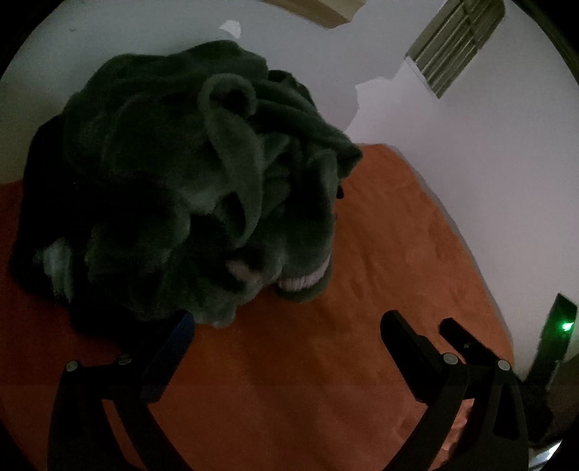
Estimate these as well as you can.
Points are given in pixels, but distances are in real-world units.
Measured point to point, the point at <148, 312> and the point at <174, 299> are 3.0 centimeters apart.
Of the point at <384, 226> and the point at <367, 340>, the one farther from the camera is the point at <384, 226>.
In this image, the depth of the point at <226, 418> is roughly 21.8 centimeters.
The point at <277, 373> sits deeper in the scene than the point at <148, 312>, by 10.7 centimeters.
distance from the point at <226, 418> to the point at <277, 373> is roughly 10.0 centimeters
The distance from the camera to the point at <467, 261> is 68.0 centimeters.
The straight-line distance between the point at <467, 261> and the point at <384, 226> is 49.6 centimeters.
